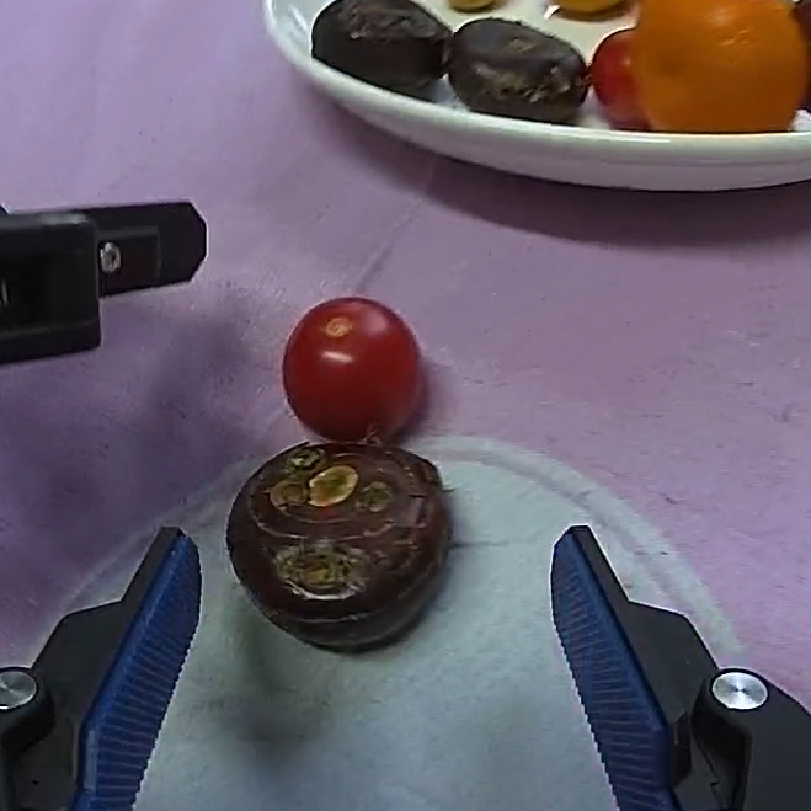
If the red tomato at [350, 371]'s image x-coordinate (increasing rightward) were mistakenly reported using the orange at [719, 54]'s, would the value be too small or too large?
too large
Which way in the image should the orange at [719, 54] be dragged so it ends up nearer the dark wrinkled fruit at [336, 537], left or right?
left
